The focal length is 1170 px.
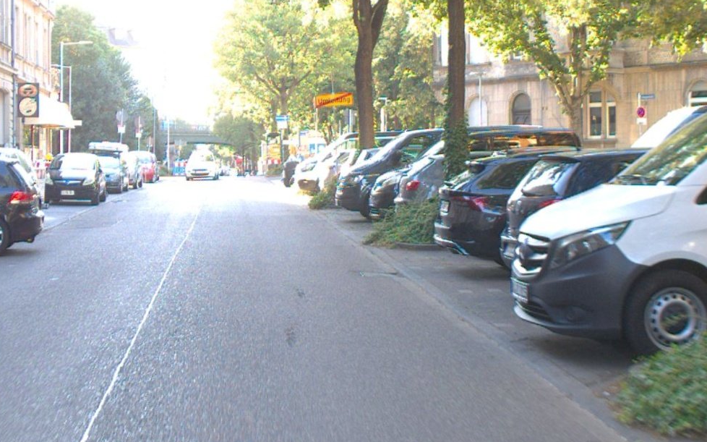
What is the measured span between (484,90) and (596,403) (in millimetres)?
49600

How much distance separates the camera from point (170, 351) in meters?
8.90

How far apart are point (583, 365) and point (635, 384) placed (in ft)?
3.50

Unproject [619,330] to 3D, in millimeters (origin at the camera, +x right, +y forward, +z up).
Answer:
(1865, 8431, -725)

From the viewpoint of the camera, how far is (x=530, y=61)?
54100mm

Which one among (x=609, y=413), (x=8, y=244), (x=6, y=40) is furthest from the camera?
(x=6, y=40)

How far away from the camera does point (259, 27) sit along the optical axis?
2745 inches

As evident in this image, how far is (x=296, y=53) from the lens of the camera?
69.2 metres

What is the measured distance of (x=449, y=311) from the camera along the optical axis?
38.1ft

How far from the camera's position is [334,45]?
227 ft

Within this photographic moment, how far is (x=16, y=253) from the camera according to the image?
17886 mm

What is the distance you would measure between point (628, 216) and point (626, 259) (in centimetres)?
30

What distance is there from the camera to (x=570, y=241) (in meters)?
8.67

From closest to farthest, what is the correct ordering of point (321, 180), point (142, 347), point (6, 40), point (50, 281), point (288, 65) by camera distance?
point (142, 347) < point (50, 281) < point (321, 180) < point (6, 40) < point (288, 65)

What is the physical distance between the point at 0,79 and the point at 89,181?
13.6 meters

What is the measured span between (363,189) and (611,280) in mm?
17350

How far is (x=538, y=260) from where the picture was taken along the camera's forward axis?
29.8ft

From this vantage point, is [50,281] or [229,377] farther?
[50,281]

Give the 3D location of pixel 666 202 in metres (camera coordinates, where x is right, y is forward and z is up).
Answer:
(2.20, 8.44, 0.13)

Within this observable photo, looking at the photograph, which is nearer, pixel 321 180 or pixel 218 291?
pixel 218 291

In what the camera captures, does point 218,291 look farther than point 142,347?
Yes

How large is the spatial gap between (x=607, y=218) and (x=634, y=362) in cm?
98

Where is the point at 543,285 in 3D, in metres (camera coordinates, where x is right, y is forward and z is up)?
(1.40, 8.80, -0.45)
